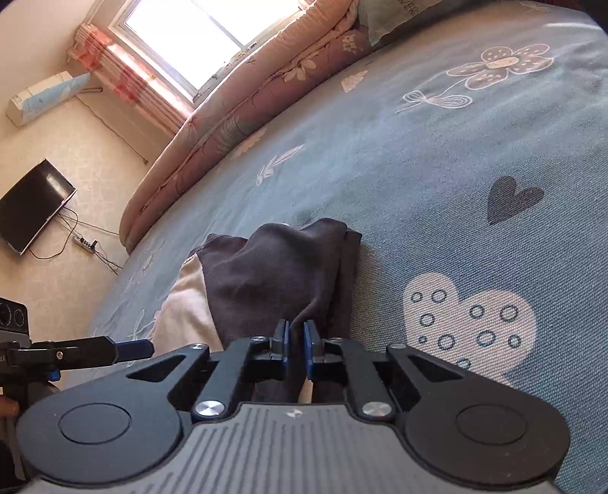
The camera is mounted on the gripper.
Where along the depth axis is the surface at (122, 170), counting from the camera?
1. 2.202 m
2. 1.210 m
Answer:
1. 2.202 m
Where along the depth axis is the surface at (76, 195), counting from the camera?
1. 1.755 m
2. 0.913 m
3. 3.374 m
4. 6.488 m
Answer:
1. 1.755 m
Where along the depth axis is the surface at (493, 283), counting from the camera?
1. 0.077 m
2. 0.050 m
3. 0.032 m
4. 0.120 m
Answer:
4. 0.120 m
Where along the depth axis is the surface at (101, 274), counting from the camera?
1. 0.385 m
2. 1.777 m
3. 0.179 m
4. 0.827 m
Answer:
2. 1.777 m
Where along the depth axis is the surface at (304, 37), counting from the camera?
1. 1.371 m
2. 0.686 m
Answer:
2. 0.686 m
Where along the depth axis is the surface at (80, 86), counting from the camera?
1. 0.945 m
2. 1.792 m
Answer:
2. 1.792 m
